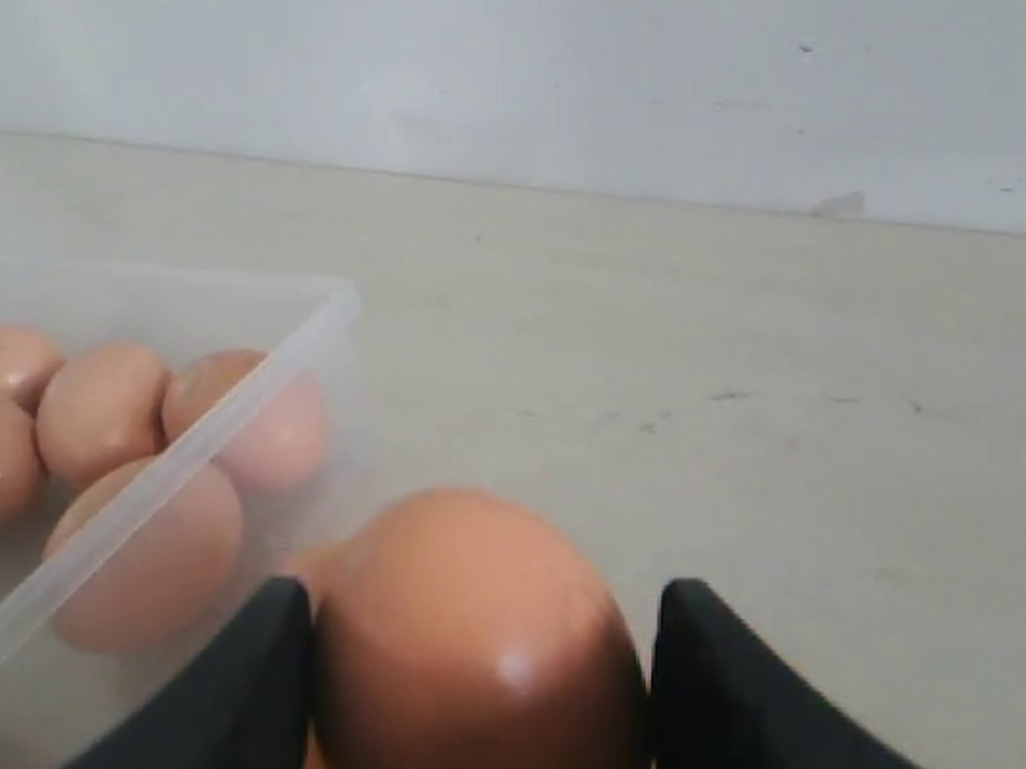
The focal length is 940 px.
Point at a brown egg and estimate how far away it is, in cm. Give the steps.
Location: (485, 708)
Edge pixels: (317, 692), (644, 692)
Apparent span = 644 − 317 = 327 px
Physical span ≈ 3.8 cm
Distance from the camera = focal length × physical span ÷ apparent span = 940 × 3.8 ÷ 327 = 10.9 cm
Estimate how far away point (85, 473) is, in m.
0.290
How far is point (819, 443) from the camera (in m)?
0.269
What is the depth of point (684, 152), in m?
0.403
